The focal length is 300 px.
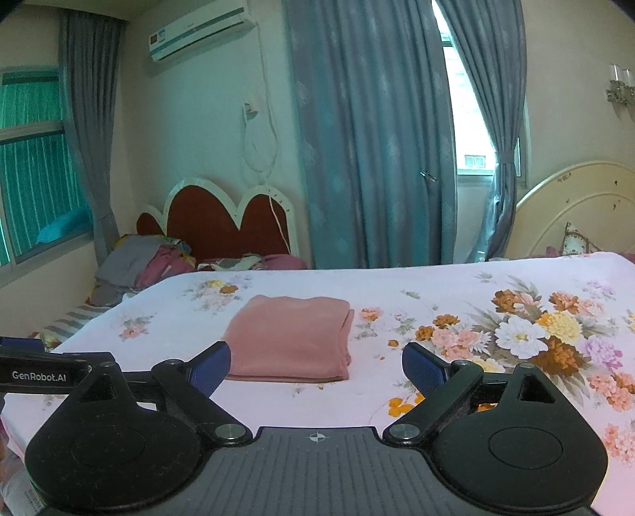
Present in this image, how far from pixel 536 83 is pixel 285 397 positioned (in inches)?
79.91

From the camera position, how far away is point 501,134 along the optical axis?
4.080 feet

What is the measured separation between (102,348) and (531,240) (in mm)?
2056

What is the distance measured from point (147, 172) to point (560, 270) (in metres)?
2.648

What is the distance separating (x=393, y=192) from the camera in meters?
1.538

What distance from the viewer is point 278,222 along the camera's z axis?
1.801m

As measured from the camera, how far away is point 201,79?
165.0 centimetres

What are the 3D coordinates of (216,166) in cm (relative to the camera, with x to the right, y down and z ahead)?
(-69.0, -74.6, 184.2)

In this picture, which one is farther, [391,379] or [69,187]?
[69,187]

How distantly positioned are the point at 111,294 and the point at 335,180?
5.247ft

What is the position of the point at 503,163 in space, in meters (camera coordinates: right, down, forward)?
(1.020, -0.614, 1.302)

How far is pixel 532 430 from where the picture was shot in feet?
0.155

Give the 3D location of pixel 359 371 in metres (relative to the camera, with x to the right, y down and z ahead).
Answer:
(0.070, 0.158, 0.466)

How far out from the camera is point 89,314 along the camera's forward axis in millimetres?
1447

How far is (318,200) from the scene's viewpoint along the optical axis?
5.471 feet

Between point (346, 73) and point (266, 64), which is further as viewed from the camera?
point (266, 64)

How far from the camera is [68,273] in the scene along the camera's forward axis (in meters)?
1.598

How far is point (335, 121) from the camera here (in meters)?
1.462

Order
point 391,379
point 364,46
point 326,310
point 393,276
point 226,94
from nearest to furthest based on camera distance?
1. point 391,379
2. point 326,310
3. point 393,276
4. point 364,46
5. point 226,94

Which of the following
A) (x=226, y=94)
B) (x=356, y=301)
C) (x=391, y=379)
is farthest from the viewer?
(x=226, y=94)

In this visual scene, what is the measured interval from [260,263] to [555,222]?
186.6cm

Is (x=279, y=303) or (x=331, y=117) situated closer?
(x=279, y=303)

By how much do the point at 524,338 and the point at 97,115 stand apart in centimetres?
290.5
